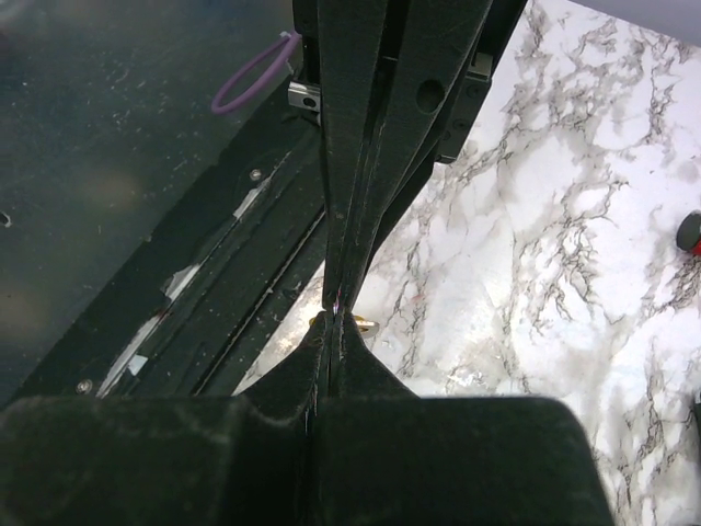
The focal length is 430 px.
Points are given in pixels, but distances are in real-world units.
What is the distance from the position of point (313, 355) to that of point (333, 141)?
66 millimetres

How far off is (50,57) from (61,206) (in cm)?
21.5

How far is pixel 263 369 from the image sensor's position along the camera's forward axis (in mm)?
355

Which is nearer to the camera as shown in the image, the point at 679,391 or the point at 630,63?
the point at 679,391

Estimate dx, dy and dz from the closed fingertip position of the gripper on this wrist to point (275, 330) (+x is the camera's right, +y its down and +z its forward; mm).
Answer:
(-62, 37, 225)

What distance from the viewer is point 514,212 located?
0.42 meters

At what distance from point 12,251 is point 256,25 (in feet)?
1.21

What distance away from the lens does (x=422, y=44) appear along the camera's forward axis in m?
0.12

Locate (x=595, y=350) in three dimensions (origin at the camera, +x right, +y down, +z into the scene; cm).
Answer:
(20.8, 7.3, 36.6)

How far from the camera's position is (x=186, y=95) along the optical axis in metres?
0.48

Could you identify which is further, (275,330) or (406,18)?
(275,330)

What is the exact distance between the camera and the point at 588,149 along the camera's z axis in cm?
45.5

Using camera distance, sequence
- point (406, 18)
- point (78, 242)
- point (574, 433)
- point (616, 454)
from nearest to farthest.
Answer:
1. point (574, 433)
2. point (406, 18)
3. point (616, 454)
4. point (78, 242)

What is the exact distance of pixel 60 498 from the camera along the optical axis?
0.03 m

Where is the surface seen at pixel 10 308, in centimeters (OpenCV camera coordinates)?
(-30.1, 3.8, 37.3)

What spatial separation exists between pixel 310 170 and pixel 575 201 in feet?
0.88

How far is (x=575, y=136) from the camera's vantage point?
46.2 centimetres

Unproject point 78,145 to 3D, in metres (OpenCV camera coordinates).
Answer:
(-0.289, -0.126, 0.447)

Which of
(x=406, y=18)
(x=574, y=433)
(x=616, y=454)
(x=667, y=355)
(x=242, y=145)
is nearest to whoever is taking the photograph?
(x=574, y=433)

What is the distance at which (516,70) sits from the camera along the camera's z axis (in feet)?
1.65

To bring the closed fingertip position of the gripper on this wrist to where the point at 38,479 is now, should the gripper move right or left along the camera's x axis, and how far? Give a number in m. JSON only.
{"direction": "left", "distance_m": 0.016}

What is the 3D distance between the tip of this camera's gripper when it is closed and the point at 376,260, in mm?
252

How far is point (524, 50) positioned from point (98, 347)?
1.828 ft

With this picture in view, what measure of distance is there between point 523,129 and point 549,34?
0.538ft

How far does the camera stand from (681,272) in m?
0.40

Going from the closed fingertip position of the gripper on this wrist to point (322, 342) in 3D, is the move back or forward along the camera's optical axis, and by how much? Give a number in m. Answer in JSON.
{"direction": "back", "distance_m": 0.034}

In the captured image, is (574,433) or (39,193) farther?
(39,193)
